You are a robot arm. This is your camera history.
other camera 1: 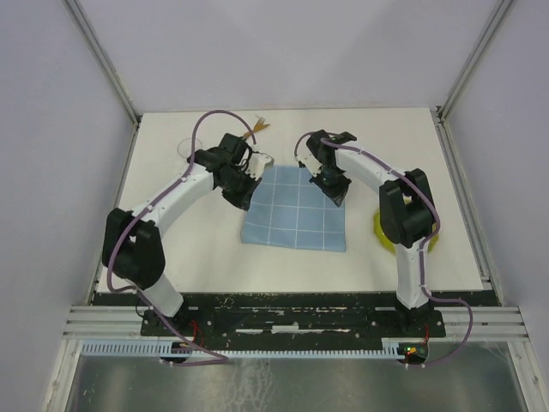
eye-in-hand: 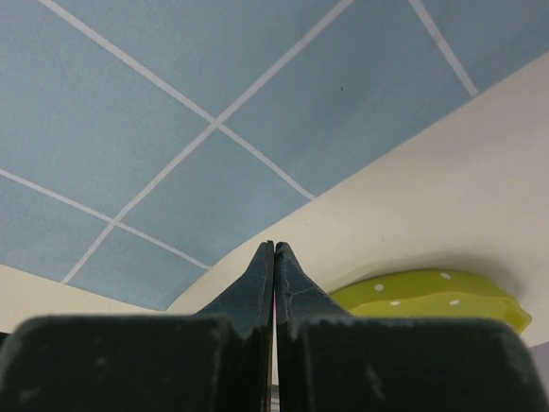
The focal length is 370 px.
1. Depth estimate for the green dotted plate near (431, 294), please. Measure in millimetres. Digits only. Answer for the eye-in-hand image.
230
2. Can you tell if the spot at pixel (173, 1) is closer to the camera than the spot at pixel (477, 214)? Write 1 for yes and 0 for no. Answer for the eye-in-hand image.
1
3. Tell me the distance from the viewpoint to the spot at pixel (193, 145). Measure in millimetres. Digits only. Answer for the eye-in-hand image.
158
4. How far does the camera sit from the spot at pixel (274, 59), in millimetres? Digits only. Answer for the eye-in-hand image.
132
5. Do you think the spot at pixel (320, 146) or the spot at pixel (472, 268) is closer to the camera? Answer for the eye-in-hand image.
spot at pixel (320, 146)
